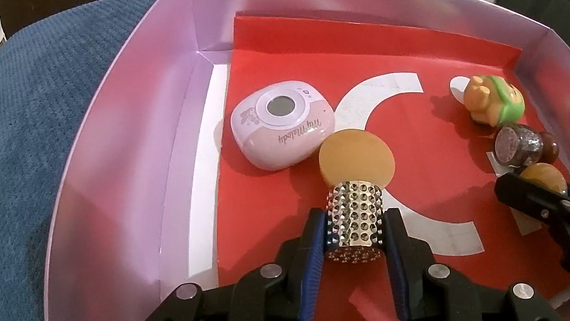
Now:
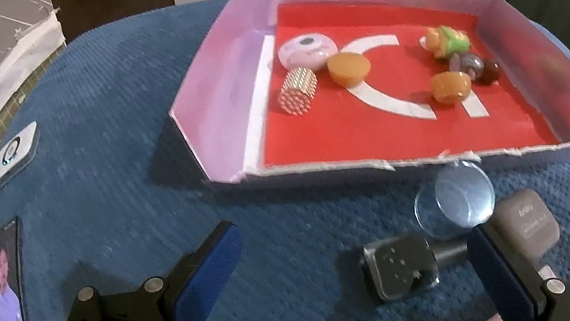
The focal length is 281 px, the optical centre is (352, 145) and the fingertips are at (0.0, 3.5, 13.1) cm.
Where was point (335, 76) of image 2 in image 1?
[334, 181]
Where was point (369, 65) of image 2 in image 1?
[391, 161]
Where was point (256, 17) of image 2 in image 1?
[201, 30]
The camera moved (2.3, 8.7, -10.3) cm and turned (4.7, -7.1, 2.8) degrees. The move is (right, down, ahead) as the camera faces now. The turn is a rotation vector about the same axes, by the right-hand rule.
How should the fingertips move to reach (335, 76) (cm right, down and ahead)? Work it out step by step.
In image 1: (334, 181)
Lens distortion: small
Corrected for the turn = (334, 181) rotated by (-4.7, 7.1, -2.8) degrees = (371, 205)
Shift in y = 205 − 76 = 129 px
Pixels from centre = 205 − 145 = 60 px
Depth = (focal length × move down − pixels from centre × move ahead) / shift = (281 × 8.7 − 60 × (-10.3)) / 129 = (2444.7 − (-618)) / 129 = 3062.7 / 129 = 23.7 cm
Right of the camera ≈ -1.5 cm
Down from the camera ≈ -6.0 cm
From the fingertips = (right, down, depth) − fingertips = (-1.5, -6.0, 23.7) − (0.0, 3.5, 13.1) = (-1.5, -9.5, 10.6) cm
Between the fingers? no
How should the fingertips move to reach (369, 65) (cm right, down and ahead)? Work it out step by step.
In image 1: (391, 161)
Lens distortion: small
Corrected for the turn = (391, 161) rotated by (-4.7, 7.1, -2.8) degrees = (429, 182)
Shift in y = 182 − 65 = 117 px
Pixels from centre = 182 − 145 = 37 px
Depth = (focal length × move down − pixels from centre × move ahead) / shift = (281 × 8.7 − 37 × (-10.3)) / 117 = (2444.7 − (-381.1)) / 117 = 2825.8 / 117 = 24.2 cm
Right of the camera ≈ 1.5 cm
Down from the camera ≈ -7.1 cm
From the fingertips = (right, down, depth) − fingertips = (1.5, -7.1, 24.2) − (0.0, 3.5, 13.1) = (1.5, -10.6, 11.1) cm
Between the fingers? no
